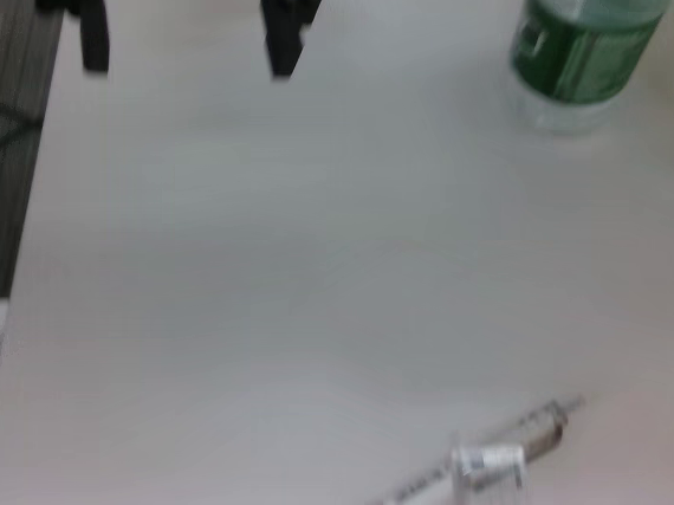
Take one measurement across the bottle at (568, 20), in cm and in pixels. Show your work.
Physical size ≈ 5.6 cm
Edges: (522, 9), (649, 41)
Apparent size = sqrt((649 - 522)^2 + (41 - 9)^2) = 131 px
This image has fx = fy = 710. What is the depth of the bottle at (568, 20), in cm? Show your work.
Depth = focal length * physical size / apparent size = 710 * 5.6 / 131 = 30.4 cm
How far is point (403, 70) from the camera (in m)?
0.393
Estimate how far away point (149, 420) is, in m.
0.303
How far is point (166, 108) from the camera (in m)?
0.384
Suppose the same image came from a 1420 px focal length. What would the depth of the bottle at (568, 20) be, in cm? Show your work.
Depth = focal length * physical size / apparent size = 1420 * 5.6 / 131 = 60.7 cm
